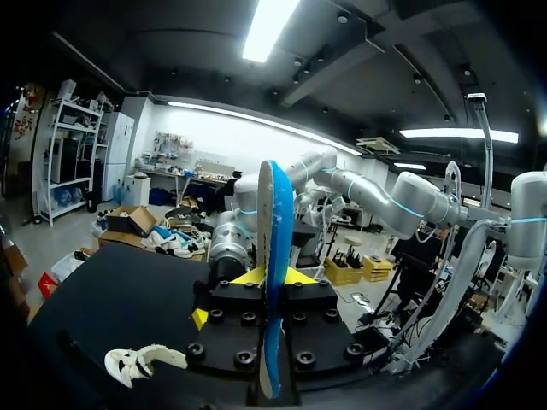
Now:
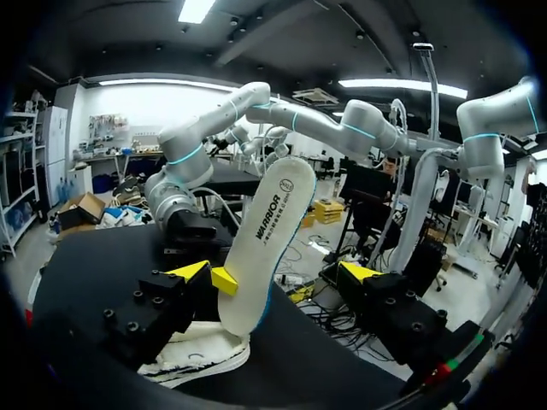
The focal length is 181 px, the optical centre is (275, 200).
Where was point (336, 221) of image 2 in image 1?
[382, 280]
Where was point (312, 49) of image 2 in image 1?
[374, 95]
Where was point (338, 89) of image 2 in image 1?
[400, 138]
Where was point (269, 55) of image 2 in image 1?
[333, 100]
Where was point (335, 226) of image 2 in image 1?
[380, 286]
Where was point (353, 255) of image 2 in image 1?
[387, 322]
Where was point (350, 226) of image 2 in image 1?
[395, 288]
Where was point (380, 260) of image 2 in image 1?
[413, 329]
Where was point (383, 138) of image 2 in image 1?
[433, 213]
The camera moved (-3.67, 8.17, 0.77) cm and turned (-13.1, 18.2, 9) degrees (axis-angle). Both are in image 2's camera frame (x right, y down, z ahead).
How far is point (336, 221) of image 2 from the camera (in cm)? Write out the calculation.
Same point in image 1: (382, 280)
Lens distortion: too large to triangulate
Depth by eye: about 286.4 cm
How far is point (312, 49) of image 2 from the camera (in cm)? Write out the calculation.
Same point in image 1: (374, 95)
Lens distortion: too large to triangulate
Depth by eye: about 271.8 cm
